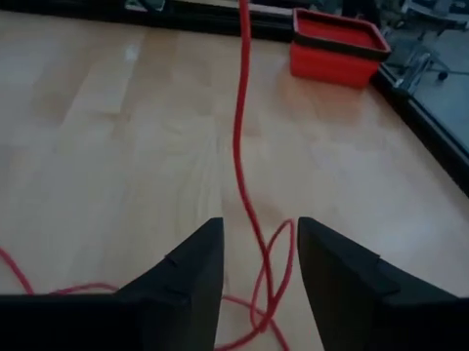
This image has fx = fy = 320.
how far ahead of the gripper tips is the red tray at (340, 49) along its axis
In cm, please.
29.0cm.
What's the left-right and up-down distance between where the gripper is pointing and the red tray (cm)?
Right: 11.2cm, then up: 6.6cm.
